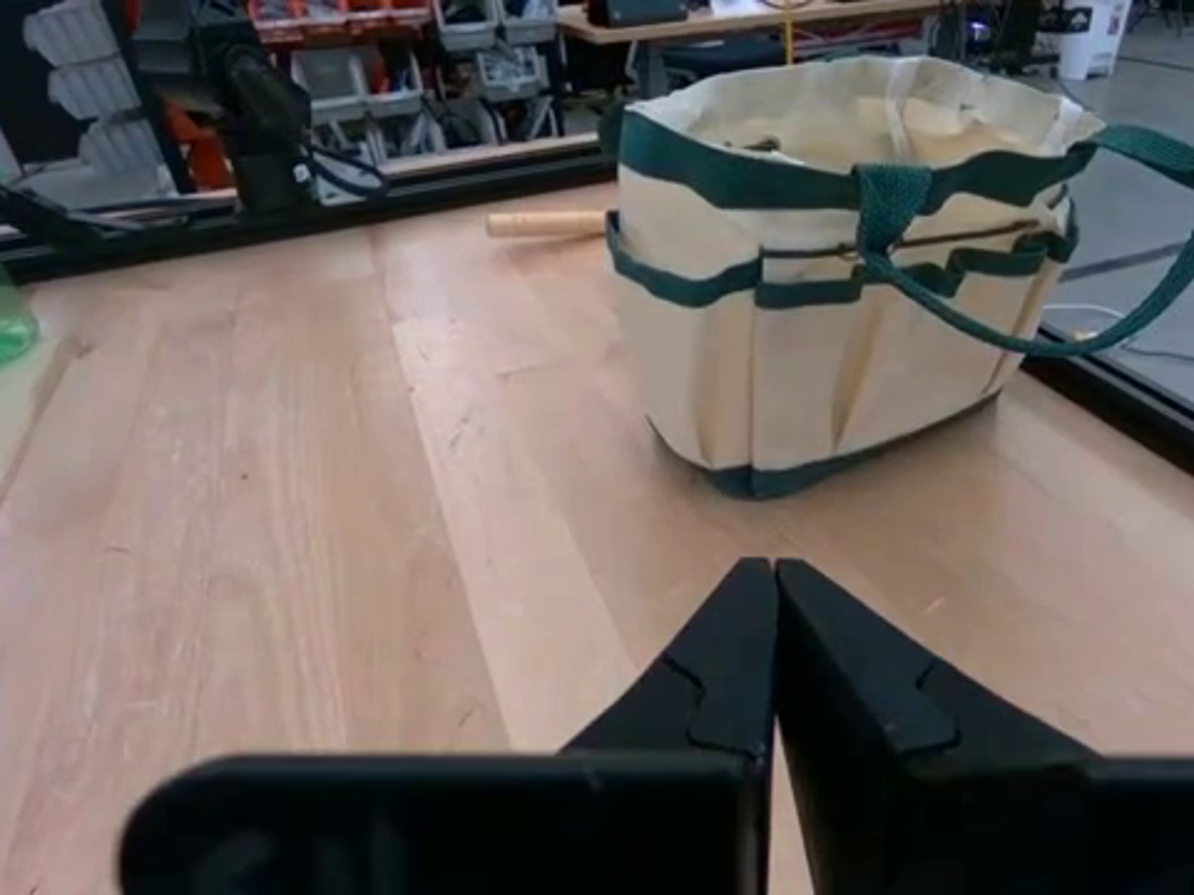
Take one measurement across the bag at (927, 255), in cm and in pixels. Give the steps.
Actual size ≈ 16.3 cm
Edge pixels: (862, 57), (977, 403)
Size in pixels = √((977 - 862)² + (403 - 57)²) = 365 px
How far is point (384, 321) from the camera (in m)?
0.509
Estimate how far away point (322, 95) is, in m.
2.073
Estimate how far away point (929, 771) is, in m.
0.054
